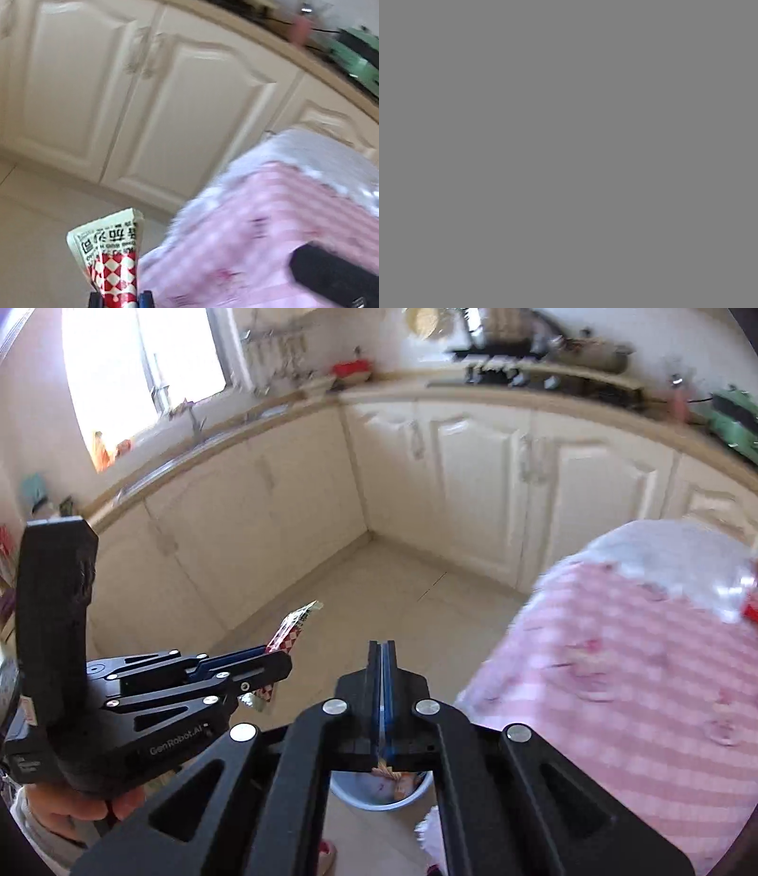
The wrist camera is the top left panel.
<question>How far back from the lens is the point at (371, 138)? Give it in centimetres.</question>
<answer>90.4</answer>
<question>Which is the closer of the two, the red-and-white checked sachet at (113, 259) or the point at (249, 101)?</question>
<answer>red-and-white checked sachet at (113, 259)</answer>
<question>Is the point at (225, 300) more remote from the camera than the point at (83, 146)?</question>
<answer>nope</answer>
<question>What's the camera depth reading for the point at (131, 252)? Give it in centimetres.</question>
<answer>12.3</answer>
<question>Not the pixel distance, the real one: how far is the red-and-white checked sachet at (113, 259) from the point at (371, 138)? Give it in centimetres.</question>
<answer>100.5</answer>
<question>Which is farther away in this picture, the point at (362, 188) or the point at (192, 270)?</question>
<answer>point at (362, 188)</answer>
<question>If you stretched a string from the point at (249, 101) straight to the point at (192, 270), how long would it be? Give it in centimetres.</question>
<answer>64.3</answer>
